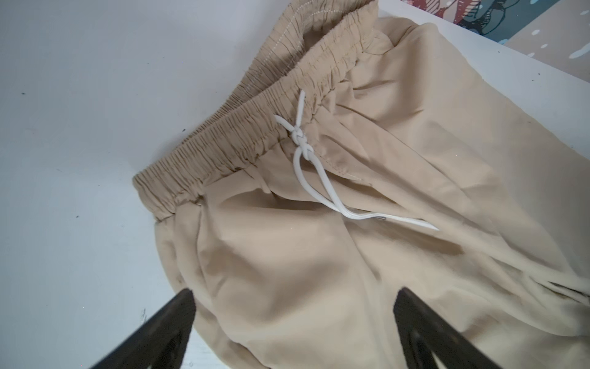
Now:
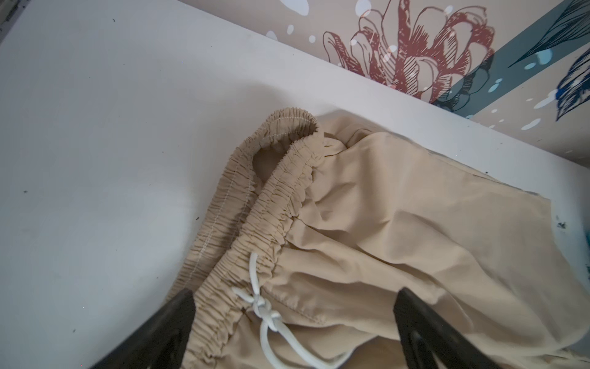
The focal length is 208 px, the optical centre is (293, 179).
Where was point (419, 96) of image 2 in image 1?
[442, 14]
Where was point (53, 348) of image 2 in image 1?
[61, 228]
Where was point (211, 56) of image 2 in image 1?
out of view
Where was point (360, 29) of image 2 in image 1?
out of view
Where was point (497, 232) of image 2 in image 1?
[515, 171]
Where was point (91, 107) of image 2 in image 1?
[75, 14]
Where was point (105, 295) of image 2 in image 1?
[102, 191]
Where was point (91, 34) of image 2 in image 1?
out of view
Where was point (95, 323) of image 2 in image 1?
[94, 212]
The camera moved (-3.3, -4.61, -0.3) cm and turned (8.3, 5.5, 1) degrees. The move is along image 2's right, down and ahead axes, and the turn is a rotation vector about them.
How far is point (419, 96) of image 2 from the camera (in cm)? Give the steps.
Same point in image 1: (442, 14)
Lens distortion: small, but non-square pixels can throw off triangulation
Depth ≈ 34.5 cm
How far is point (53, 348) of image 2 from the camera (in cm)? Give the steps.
Same point in image 1: (61, 228)
Lens distortion: small, but non-square pixels can throw off triangulation
Depth ≈ 14.2 cm
